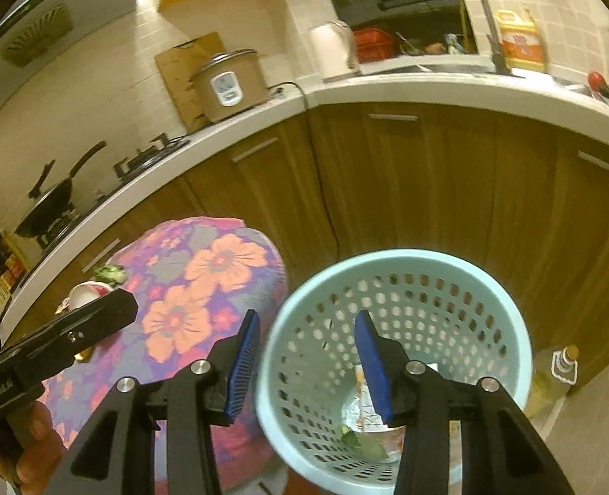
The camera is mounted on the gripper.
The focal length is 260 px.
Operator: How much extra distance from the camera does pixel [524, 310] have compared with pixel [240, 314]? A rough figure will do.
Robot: 10in
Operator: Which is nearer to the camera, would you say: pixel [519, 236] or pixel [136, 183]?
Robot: pixel [519, 236]
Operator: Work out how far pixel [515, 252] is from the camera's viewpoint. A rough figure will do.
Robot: 18in
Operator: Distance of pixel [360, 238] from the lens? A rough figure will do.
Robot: 40in
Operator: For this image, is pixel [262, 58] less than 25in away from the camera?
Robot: nope
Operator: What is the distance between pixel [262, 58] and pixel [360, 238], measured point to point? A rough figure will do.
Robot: 40in
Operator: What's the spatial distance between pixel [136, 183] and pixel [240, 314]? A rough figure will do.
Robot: 19in
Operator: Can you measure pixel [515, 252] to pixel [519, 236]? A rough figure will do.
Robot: 2in
